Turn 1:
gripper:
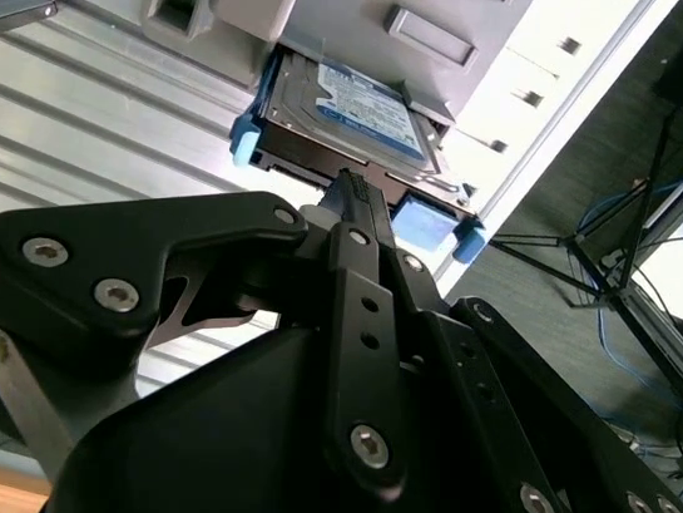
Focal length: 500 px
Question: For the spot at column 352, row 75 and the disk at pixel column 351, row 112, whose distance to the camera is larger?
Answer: My answer is the spot at column 352, row 75.

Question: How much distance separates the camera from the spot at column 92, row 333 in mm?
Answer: It's about 66 millimeters away.

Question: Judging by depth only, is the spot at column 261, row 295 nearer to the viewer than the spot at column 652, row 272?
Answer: yes

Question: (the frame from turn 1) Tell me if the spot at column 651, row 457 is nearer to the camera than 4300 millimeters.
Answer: yes

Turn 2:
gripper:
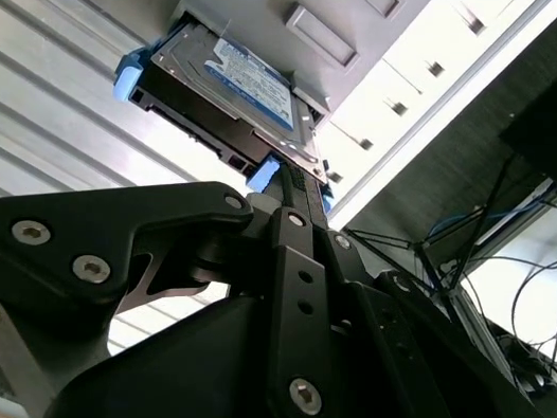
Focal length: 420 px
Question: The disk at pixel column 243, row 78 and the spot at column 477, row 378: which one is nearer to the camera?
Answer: It looks like the spot at column 477, row 378 is nearer.

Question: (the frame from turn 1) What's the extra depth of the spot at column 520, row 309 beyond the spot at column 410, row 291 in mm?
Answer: About 1458 millimeters.

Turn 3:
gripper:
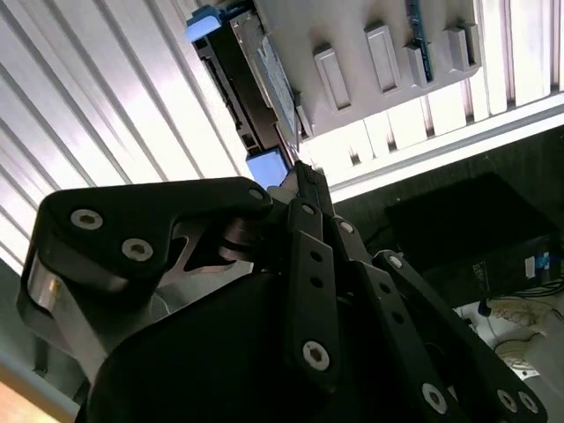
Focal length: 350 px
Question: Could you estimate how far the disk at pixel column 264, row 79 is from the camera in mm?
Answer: The disk at pixel column 264, row 79 sits about 194 millimeters away.

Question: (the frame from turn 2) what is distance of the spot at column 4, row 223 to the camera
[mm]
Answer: I'd estimate 71 millimeters.

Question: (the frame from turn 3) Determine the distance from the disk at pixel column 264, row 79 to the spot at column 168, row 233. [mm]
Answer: I get 138 millimeters.

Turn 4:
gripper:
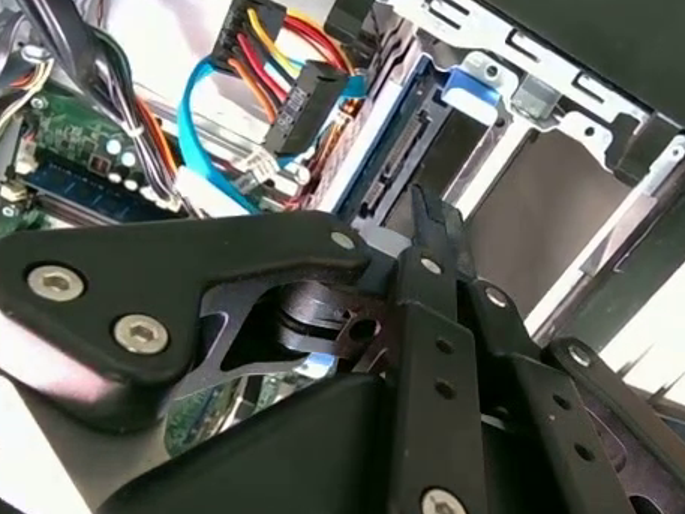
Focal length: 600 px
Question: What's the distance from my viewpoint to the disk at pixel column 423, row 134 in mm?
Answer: Its depth is about 185 millimeters.

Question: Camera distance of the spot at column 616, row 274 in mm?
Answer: Depth: 181 millimeters.

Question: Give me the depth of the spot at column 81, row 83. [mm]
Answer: 244 millimeters from the camera.

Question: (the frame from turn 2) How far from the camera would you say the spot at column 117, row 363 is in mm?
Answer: Its depth is about 62 millimeters.

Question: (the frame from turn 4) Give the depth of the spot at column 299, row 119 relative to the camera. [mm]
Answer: It's 142 millimeters away.

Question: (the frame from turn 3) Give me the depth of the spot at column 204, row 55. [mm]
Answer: It's 174 millimeters away.

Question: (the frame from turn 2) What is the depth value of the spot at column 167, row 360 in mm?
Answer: Around 66 millimeters.

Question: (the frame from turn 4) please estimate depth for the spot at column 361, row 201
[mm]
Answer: Approximately 201 millimeters.

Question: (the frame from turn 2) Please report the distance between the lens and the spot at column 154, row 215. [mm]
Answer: Looks like 92 millimeters.

